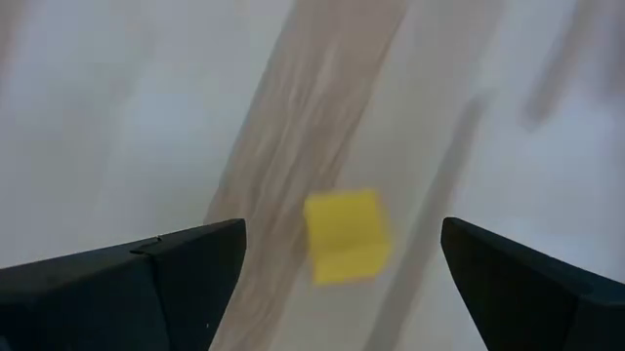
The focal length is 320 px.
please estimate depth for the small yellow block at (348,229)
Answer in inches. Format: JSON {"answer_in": 5.5}
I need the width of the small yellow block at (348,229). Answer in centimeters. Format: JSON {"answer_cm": 3.6}
